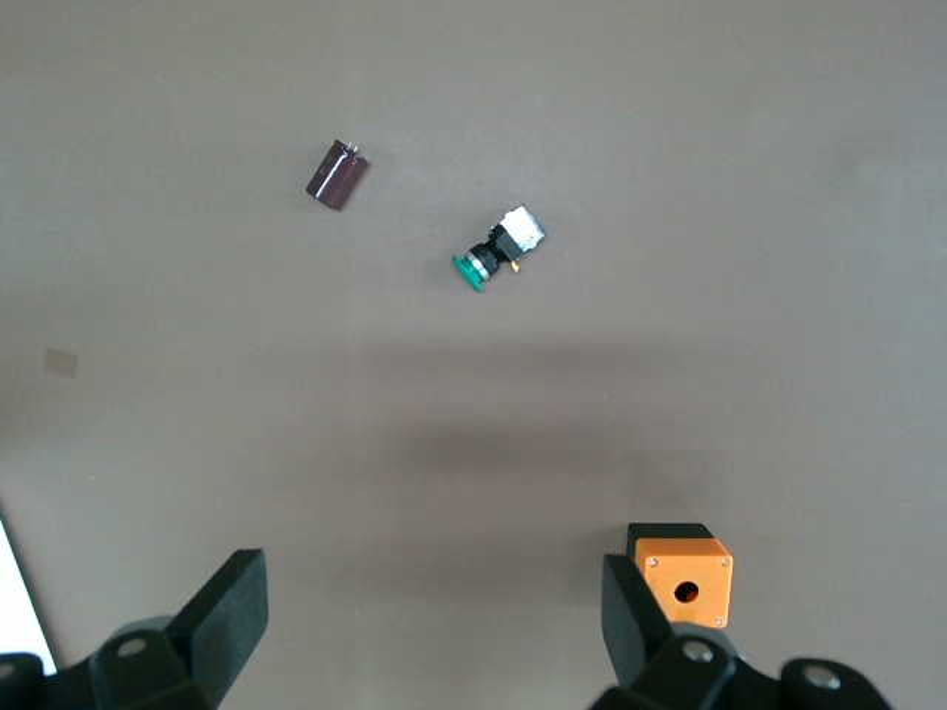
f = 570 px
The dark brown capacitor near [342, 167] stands 2 centimetres high.
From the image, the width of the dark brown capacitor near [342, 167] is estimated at 3 centimetres.
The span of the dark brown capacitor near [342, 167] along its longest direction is 5 centimetres.
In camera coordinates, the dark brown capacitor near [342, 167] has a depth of 48 centimetres.
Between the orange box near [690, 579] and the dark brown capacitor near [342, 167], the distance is 47 centimetres.
